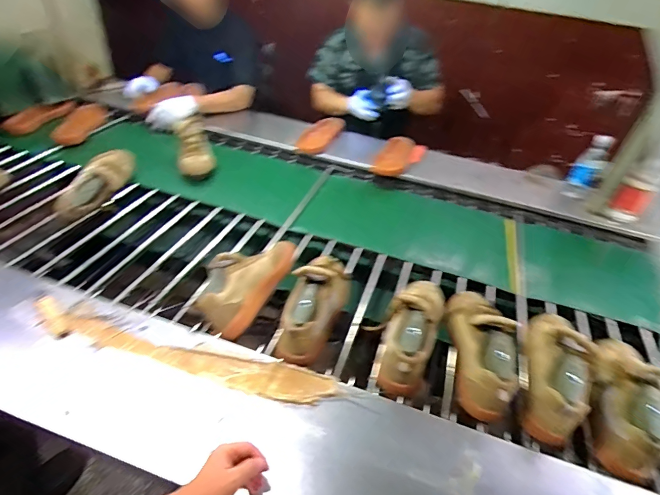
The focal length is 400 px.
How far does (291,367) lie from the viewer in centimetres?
71.3

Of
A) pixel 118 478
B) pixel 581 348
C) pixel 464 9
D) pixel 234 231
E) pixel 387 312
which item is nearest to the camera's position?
pixel 581 348

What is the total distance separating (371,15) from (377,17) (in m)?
0.023

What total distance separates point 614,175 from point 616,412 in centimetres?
79.7

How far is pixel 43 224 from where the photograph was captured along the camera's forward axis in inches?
43.88

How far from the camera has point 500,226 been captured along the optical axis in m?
1.297

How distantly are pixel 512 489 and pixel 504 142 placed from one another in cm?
207.0

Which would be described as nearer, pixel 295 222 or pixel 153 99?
pixel 295 222

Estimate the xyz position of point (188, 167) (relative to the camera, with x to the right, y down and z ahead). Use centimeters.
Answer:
(-45.0, -25.4, 125.4)

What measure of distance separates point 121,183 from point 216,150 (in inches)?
12.59

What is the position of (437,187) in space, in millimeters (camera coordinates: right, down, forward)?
(356, -198, 1309)

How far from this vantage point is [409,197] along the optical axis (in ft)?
4.350

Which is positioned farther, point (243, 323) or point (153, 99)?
point (153, 99)

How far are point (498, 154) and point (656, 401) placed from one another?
1.875 meters

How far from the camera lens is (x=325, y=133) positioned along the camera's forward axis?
1.471 metres

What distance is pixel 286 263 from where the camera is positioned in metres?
0.874

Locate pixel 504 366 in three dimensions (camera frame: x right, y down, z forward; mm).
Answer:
(298, 204, 676)

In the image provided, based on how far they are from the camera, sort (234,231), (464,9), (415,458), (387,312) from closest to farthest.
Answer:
(415,458), (387,312), (234,231), (464,9)

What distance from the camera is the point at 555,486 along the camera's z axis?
0.600 meters

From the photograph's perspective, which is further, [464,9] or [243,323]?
[464,9]

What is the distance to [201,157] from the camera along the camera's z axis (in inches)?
49.44

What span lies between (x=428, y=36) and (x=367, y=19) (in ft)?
2.387

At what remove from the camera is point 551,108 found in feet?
6.949
